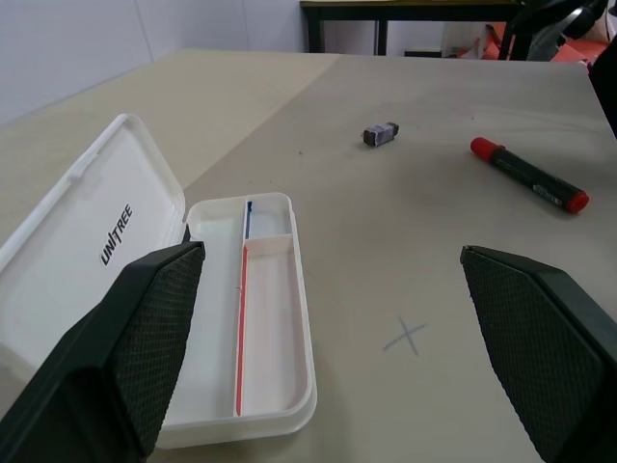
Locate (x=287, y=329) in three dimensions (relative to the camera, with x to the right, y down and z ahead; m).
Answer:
(-0.012, 0.056, 0.220)

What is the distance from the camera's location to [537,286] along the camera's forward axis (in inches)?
2.80

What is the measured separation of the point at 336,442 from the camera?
0.565 feet

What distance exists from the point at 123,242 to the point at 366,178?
0.225m

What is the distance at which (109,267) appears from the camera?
0.195 metres

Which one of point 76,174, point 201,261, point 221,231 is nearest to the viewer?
point 201,261

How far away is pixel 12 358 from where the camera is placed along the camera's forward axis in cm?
13.4

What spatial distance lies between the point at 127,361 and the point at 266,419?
0.119 meters

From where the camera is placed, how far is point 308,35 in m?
1.101

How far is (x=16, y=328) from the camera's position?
0.137 m

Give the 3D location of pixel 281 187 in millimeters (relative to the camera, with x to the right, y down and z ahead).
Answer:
(-26, -43, 359)

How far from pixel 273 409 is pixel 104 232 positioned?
0.412 feet

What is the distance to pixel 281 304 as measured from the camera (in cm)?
23.6

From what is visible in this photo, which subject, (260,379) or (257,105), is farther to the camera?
(257,105)

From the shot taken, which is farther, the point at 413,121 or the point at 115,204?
the point at 413,121

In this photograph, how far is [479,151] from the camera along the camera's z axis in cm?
36.9

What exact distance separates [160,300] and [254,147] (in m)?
0.382

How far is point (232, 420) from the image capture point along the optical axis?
16.1 cm

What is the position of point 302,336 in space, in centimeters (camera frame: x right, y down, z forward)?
(-0.4, 5.8, 21.5)

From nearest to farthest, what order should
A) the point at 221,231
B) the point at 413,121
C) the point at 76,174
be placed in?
the point at 76,174
the point at 221,231
the point at 413,121

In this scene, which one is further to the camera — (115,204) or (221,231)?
(221,231)

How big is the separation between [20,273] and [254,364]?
0.116 m

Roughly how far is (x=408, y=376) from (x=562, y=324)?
147 millimetres
